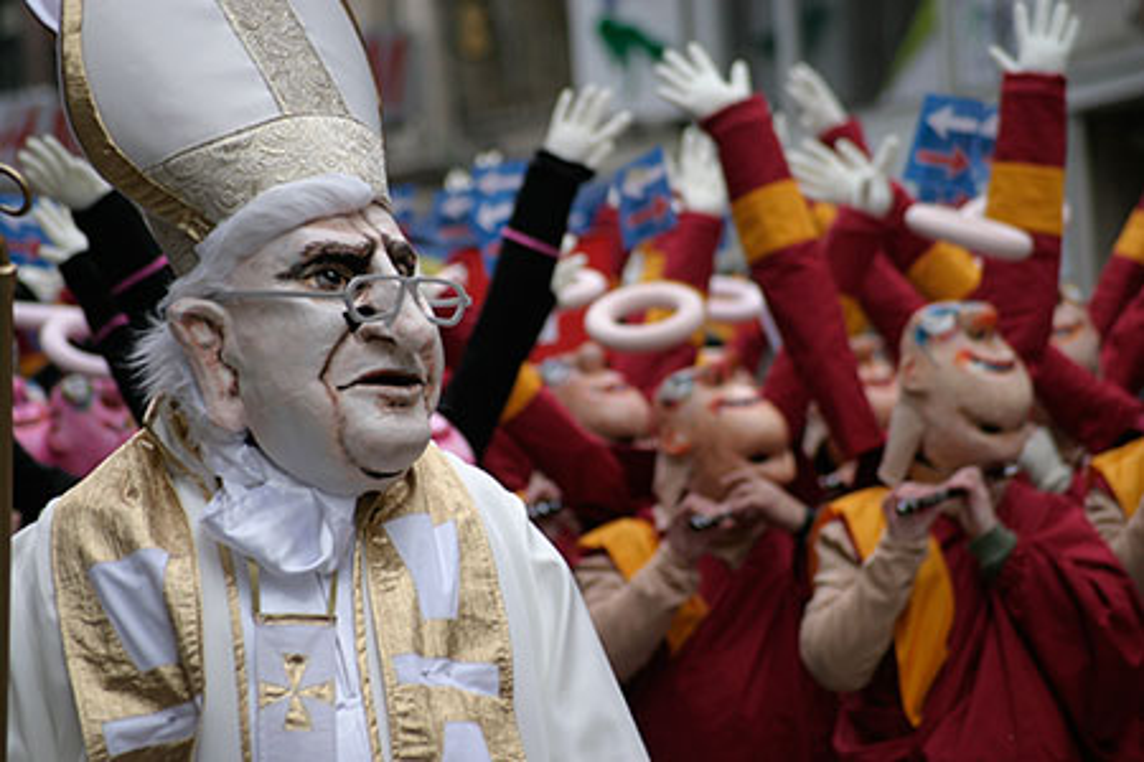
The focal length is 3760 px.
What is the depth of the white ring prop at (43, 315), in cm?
953.9
